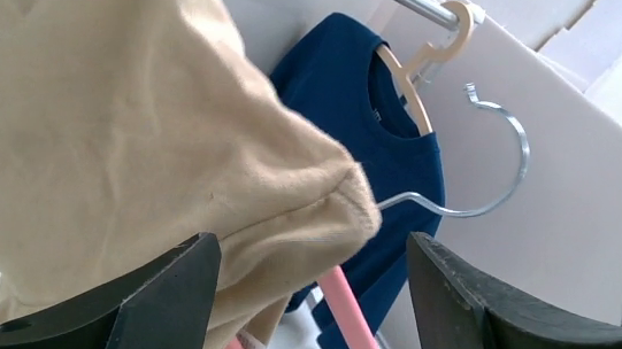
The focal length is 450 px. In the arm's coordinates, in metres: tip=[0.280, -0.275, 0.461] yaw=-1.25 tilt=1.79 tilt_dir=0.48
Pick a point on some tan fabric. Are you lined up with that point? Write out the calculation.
Tan fabric: pixel (121, 130)
Where the gripper would land if lowered vertically: (283, 270)
Error right in the picture ≈ -0.073 m
Error up in the picture ≈ 0.054 m
Picture right, in the arm's axes = (cos(yaw), sin(yaw)) = (cos(-1.25), sin(-1.25)) = (0.315, -0.949)
Picture up, in the arm's axes = (-sin(yaw), cos(yaw)) = (0.949, 0.315)
Move = error right × picture right + error up × picture up = -0.073 × (0.315, -0.949) + 0.054 × (0.949, 0.315) = (0.028, 0.086) m
Goal = tip + move = (0.280, -0.275) + (0.028, 0.086) = (0.308, -0.189) m
Length of the move = √(0.028² + 0.086²) = 0.090 m
Lined up (within 0.02 m)? 0.090 ≥ 0.02, so no
